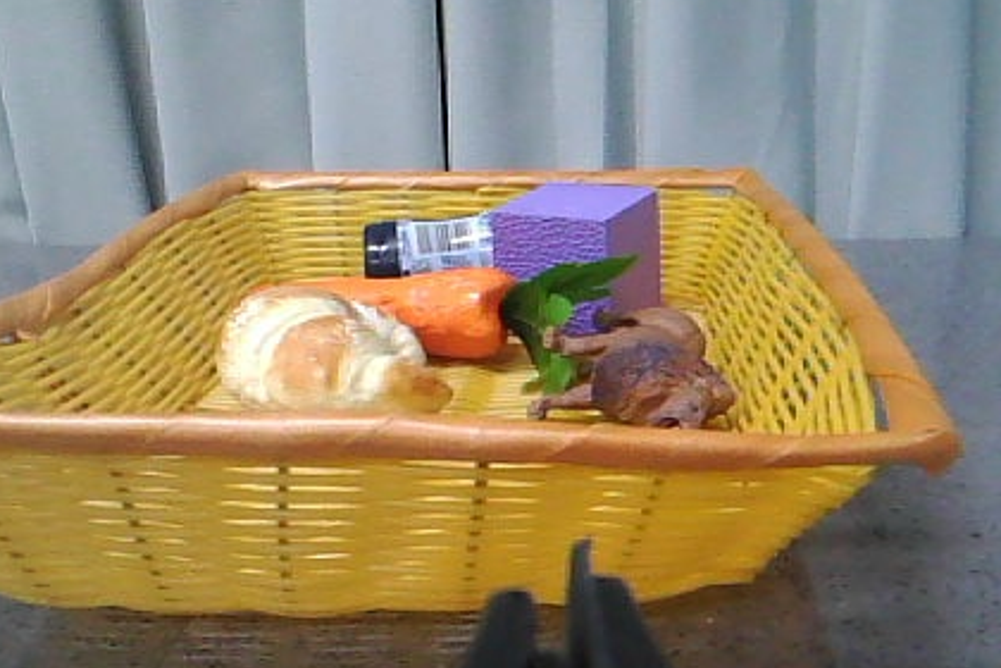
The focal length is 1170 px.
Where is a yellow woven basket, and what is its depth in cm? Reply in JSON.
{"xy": [39, 442], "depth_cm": 26.2}
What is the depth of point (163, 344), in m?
0.486
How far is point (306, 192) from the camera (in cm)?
61.9
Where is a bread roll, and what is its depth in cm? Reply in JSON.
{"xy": [299, 347], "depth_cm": 42.6}
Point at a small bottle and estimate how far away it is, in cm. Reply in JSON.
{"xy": [399, 244], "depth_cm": 57.1}
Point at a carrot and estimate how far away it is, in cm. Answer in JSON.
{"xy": [446, 308], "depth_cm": 50.4}
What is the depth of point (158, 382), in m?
0.466
